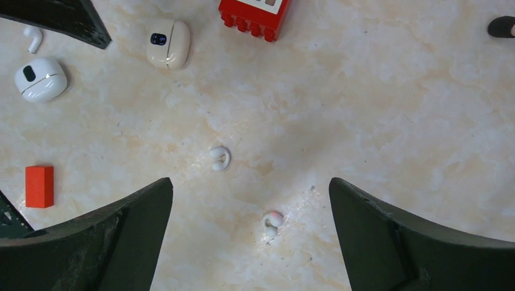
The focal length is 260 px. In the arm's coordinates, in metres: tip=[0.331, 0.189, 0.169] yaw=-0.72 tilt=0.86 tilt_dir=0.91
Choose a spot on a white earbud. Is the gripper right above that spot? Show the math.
White earbud: at (218, 153)
Where the gripper would land: (262, 163)
Error right in the image ≈ -0.050 m
Error up in the image ≈ 0.011 m
Image right, in the arm's axes = (cos(yaw), sin(yaw)) = (cos(-0.72), sin(-0.72)) = (0.752, -0.659)
Image up, in the arm's axes = (-sin(yaw), cos(yaw)) = (0.659, 0.752)
Move = error right · image right + error up · image up = -0.050 · (0.752, -0.659) + 0.011 · (0.659, 0.752) = (-0.030, 0.041) m
Goal = tip + move = (0.331, 0.189) + (-0.030, 0.041) = (0.301, 0.230) m
Distance to move = √((-0.030)² + 0.041²) = 0.051 m
Lined up (within 0.02 m)? 0.051 ≥ 0.02, so no
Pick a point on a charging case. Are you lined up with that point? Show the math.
Charging case: at (40, 77)
Where the gripper would land: (262, 163)
Error right in the image ≈ -0.252 m
Error up in the image ≈ 0.096 m
Image right, in the arm's axes = (cos(yaw), sin(yaw)) = (cos(-0.72), sin(-0.72)) = (0.752, -0.659)
Image up, in the arm's axes = (-sin(yaw), cos(yaw)) = (0.659, 0.752)
Move = error right · image right + error up · image up = -0.252 · (0.752, -0.659) + 0.096 · (0.659, 0.752) = (-0.126, 0.238) m
Goal = tip + move = (0.331, 0.189) + (-0.126, 0.238) = (0.205, 0.427) m
Distance to move = √((-0.126)² + 0.238²) = 0.269 m
Lined up (within 0.02 m)? 0.269 ≥ 0.02, so no
